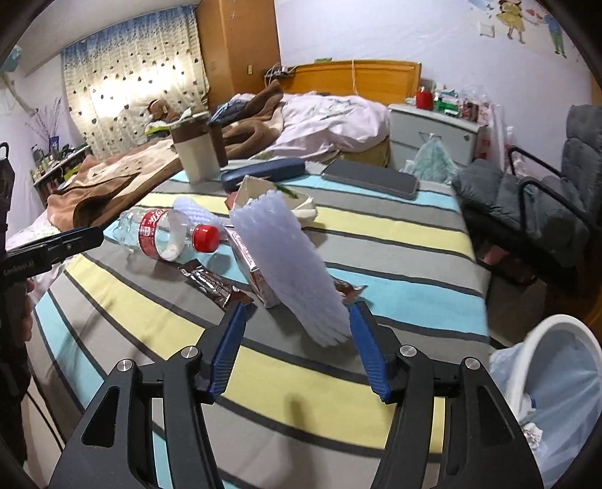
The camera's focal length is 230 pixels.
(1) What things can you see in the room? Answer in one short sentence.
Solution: I can see a striped table, a plastic bottle, a foam net, wrappers, a bed, a curtain, a chair and a trash bin.
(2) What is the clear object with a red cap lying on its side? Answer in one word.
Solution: Bottle
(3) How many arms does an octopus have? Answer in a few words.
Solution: Eight arms
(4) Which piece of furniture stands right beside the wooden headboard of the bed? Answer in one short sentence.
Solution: A pale nightstand stands next to the headboard.
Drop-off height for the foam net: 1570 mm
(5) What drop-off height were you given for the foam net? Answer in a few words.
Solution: 1570 mm
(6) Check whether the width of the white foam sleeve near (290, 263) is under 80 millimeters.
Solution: yes
